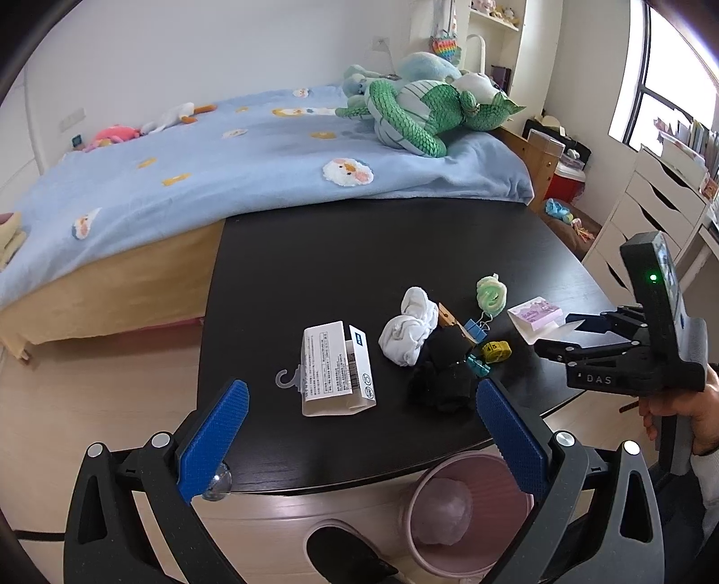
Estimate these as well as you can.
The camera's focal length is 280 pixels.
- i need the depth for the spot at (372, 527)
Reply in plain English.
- The spot at (372, 527) has a depth from the camera of 42.5 centimetres.
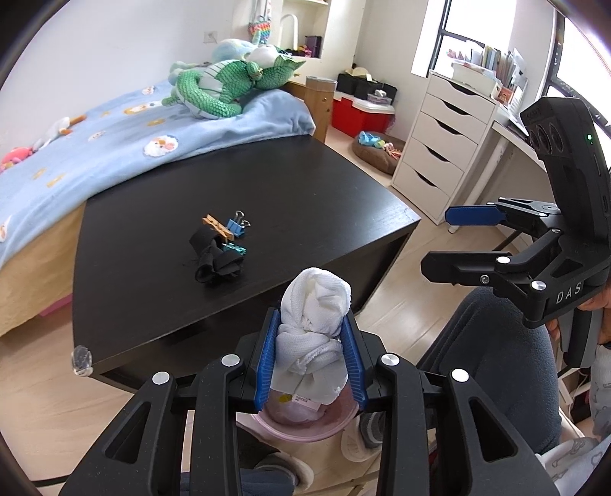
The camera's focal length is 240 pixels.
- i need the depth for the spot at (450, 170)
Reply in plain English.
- The spot at (450, 170) has a depth from the camera of 86.5 centimetres.
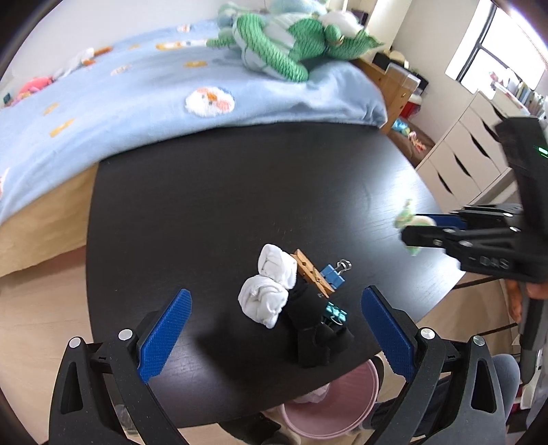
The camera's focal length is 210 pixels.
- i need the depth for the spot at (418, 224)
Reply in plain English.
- The spot at (418, 224) has a depth from the camera of 15.7 centimetres.
